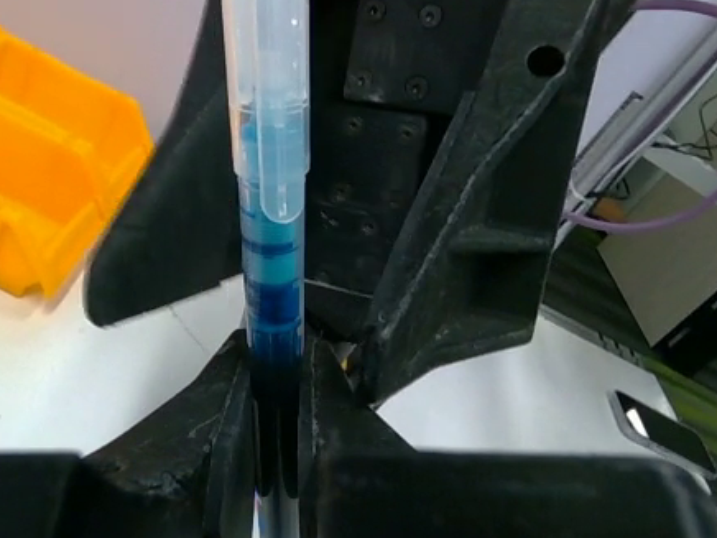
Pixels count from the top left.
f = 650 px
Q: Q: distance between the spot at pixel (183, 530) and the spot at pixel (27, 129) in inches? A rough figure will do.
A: Just about 21 inches.
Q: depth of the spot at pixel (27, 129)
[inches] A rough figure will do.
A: The spot at pixel (27, 129) sits about 20 inches away.
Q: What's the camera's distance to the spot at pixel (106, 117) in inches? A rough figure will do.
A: Close to 24 inches.
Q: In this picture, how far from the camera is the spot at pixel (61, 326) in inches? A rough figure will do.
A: Its depth is about 19 inches.
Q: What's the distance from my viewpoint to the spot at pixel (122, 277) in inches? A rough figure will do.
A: The spot at pixel (122, 277) sits about 5 inches away.
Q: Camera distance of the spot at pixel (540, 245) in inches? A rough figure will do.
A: Depth: 6 inches.
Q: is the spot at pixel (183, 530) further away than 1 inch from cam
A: Yes.
